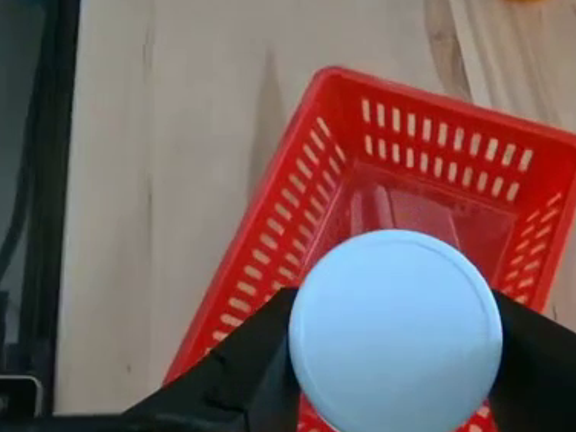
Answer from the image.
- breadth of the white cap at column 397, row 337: 1.4 in.
